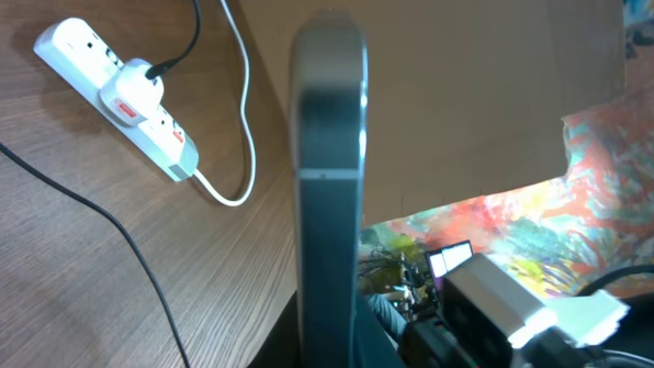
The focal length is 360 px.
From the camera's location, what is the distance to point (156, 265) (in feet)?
1.30

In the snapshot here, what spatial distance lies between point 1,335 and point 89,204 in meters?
0.12

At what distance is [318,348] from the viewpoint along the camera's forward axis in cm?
6.2

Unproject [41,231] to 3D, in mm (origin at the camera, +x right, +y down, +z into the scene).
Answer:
(-234, 39, 291)

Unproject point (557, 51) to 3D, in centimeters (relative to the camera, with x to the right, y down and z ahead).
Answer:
(51.4, -29.6, 77.8)

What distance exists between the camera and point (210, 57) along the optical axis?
2.089 ft

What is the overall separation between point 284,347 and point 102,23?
19.12 inches

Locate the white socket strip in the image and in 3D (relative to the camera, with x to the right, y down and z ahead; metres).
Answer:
(87, 69), at (-0.235, -0.112, 0.348)

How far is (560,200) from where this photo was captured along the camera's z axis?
242.3 centimetres

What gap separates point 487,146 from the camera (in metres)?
0.89

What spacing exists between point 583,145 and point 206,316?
103.26 inches

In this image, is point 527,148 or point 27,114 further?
point 527,148

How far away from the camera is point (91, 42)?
35.9 cm

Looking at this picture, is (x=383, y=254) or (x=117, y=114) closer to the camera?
(x=117, y=114)

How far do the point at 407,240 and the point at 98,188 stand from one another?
2442 millimetres

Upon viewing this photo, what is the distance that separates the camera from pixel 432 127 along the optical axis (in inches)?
34.86

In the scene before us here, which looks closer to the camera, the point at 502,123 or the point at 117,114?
the point at 117,114

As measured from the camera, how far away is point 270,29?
851mm

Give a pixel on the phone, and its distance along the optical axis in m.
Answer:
(330, 151), 0.048 m
